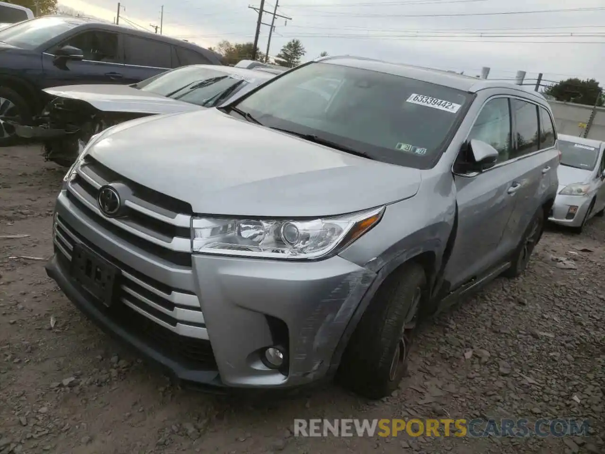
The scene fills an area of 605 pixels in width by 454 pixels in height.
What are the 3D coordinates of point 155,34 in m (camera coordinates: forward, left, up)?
(8.02, 2.27, 2.97)

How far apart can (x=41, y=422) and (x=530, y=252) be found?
4.81 metres

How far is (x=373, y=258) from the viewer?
228cm

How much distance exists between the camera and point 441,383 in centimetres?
320

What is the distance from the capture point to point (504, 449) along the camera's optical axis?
2.73 m

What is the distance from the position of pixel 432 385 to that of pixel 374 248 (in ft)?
4.33

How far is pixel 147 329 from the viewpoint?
7.60 feet

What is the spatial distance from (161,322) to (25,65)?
5.82m

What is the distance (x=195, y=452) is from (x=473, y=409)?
1.64 m

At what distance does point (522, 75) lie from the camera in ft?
98.7

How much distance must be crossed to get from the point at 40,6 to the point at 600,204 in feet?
172

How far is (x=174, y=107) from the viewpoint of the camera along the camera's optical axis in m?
5.62

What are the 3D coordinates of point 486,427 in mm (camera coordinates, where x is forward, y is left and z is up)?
(2869, -1019, -1108)

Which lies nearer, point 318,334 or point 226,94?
point 318,334

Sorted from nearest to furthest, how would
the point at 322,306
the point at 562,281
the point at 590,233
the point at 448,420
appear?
the point at 322,306, the point at 448,420, the point at 562,281, the point at 590,233

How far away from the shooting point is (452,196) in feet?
9.53

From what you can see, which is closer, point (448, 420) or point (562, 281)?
point (448, 420)

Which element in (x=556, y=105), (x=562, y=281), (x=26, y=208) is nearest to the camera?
(x=26, y=208)

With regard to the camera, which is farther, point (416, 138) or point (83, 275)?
point (416, 138)

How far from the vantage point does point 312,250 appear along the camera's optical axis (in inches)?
84.9

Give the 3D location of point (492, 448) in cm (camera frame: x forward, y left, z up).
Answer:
(271, -100, -116)

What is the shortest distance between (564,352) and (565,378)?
46 centimetres

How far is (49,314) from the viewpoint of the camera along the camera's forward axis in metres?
3.06
